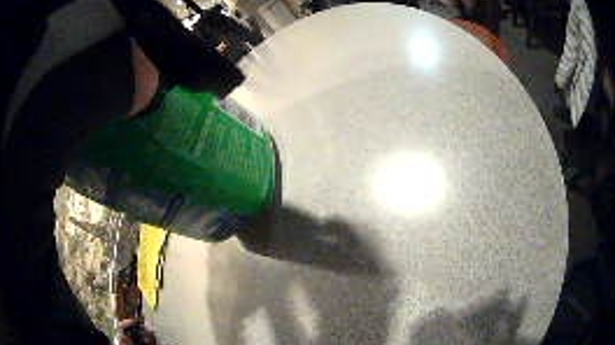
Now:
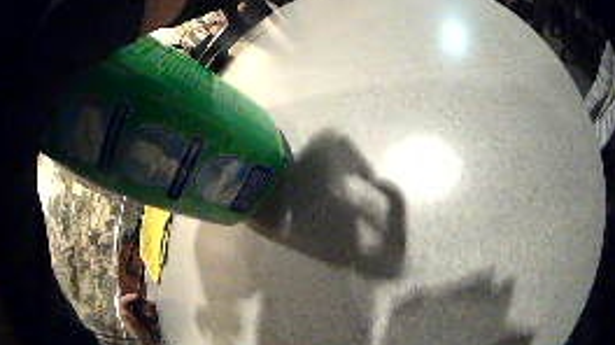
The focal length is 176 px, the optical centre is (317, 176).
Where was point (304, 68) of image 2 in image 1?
[280, 99]
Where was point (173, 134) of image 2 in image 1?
moved
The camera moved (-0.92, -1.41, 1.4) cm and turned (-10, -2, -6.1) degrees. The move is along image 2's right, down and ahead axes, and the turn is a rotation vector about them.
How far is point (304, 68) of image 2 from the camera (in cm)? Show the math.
In image 1: (280, 99)
Lens distortion: too large to triangulate
Estimated depth ~ 12.2 cm
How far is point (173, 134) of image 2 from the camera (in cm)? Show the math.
In image 1: it moved, so can't triangulate
Estimated depth ~ 4.0 cm
